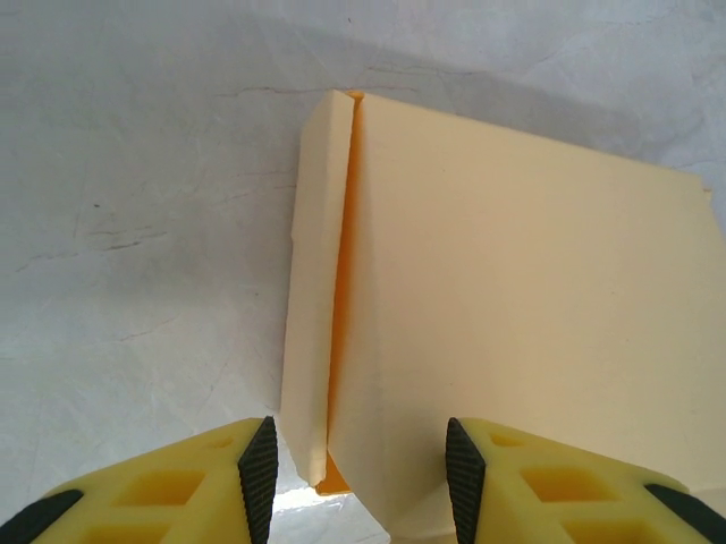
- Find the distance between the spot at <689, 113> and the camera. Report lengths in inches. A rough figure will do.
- 9 in
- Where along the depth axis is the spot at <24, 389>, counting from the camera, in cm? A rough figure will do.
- 12 cm
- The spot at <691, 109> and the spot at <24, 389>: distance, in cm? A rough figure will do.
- 32 cm
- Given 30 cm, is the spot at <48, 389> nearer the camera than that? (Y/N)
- Y
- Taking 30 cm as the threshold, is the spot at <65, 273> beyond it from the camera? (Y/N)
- N
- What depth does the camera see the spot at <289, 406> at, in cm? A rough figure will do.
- 14 cm
